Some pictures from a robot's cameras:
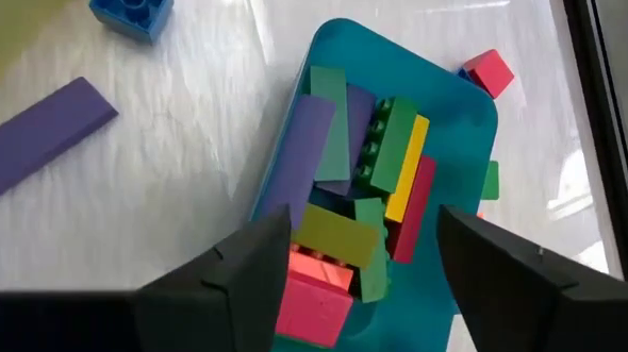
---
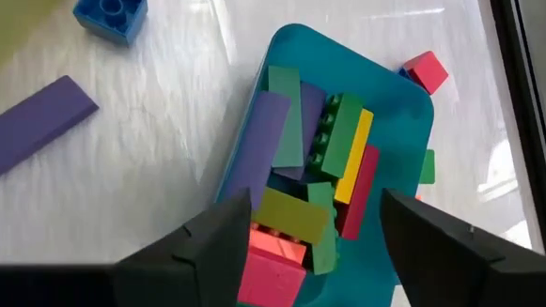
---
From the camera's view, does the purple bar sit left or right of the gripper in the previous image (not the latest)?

Left

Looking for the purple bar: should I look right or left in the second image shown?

Left

